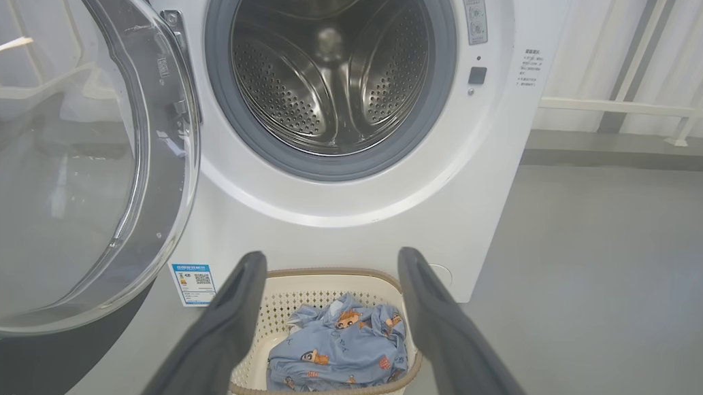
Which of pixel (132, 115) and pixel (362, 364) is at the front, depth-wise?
Pixel (132, 115).
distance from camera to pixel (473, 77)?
~0.458m.
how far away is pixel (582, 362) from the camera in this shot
~0.591m.
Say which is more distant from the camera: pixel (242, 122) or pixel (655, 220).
Pixel (655, 220).
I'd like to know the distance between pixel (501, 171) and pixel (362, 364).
~0.349m.
